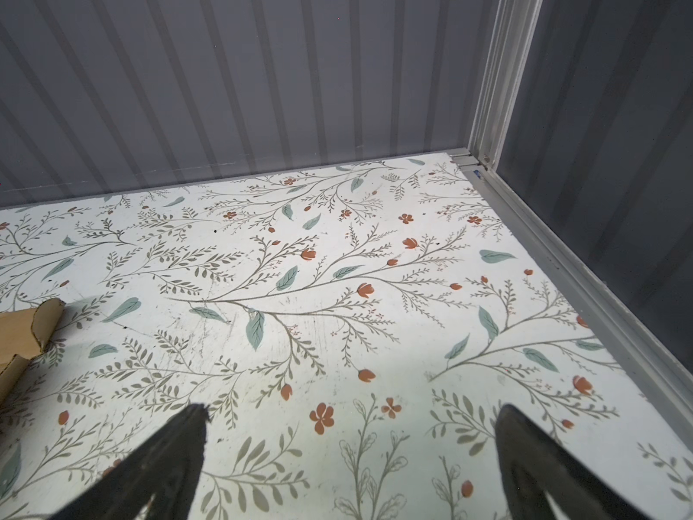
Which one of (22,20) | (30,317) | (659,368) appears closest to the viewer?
(659,368)

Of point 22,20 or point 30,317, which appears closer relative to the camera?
point 30,317

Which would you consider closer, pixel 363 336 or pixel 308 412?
pixel 308 412

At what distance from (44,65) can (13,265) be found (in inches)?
8.82

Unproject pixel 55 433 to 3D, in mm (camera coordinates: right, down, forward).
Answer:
(-195, 109, 200)

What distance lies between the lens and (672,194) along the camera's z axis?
0.745ft

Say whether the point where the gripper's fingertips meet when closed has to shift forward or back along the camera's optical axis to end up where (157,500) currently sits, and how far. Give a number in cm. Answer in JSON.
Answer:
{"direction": "back", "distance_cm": 1.7}

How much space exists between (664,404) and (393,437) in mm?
198

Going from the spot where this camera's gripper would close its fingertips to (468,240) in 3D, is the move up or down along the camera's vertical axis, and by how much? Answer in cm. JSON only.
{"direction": "up", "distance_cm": 6.7}

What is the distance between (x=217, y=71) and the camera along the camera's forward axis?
0.371 m

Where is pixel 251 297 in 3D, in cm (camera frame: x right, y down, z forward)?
(-8.6, 3.2, 26.8)

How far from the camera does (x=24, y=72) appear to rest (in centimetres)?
34.8

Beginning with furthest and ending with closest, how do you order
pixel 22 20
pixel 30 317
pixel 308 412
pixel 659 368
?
pixel 22 20 → pixel 30 317 → pixel 659 368 → pixel 308 412

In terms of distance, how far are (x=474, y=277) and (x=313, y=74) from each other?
12.53 inches

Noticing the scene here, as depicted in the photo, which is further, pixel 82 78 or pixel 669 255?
pixel 82 78

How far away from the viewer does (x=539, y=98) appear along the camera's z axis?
0.353 metres

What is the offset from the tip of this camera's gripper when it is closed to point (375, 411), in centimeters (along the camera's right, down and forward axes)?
(1.9, 4.5, 9.9)

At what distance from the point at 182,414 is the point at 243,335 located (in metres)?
0.159

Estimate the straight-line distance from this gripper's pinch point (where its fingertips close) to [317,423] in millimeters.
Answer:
110

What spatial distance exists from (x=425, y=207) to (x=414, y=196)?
2.4 centimetres

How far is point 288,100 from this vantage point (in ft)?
1.319

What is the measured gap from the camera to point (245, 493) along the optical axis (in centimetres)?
17.0

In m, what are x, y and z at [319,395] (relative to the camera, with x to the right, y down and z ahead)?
(-0.019, 0.087, 0.203)

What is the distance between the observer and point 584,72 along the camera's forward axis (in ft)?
0.943

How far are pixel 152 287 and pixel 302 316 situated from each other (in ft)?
0.510

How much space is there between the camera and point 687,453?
16.5 cm

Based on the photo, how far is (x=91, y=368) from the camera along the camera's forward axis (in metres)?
0.231
